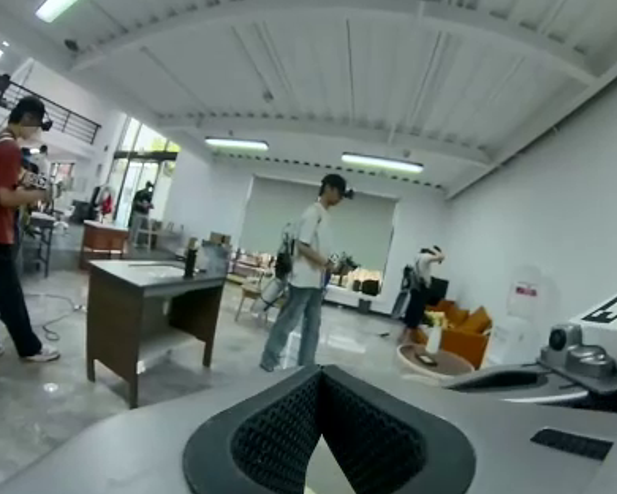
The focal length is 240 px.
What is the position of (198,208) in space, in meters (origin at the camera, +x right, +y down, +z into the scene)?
(-2.514, -0.887, 5.196)

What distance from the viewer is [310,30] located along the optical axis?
5.421ft

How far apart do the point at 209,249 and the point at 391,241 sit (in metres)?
3.742

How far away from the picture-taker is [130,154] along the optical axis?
470.3 cm

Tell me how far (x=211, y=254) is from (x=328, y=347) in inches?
127.98

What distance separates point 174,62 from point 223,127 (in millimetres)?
1373

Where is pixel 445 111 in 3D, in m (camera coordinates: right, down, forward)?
(1.538, -1.543, 2.278)

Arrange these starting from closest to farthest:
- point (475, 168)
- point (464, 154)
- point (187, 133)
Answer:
point (464, 154) → point (475, 168) → point (187, 133)

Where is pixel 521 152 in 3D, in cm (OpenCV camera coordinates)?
(255.7, -114.9, 219.6)

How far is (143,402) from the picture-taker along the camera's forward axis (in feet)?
3.649

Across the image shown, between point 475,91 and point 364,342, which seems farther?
point 364,342

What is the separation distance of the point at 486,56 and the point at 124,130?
699.8cm

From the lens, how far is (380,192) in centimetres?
471.1

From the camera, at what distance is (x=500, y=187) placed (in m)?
2.654

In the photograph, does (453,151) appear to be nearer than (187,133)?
Yes

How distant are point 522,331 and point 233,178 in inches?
215.47

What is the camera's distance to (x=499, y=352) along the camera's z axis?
5.538 feet

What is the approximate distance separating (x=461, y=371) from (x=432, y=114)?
2.673m

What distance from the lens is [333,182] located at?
1.835 metres

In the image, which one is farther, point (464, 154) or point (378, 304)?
point (378, 304)

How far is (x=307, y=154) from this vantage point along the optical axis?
4519 mm

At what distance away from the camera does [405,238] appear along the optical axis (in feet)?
15.090

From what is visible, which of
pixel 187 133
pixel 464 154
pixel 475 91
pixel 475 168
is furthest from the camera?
pixel 187 133
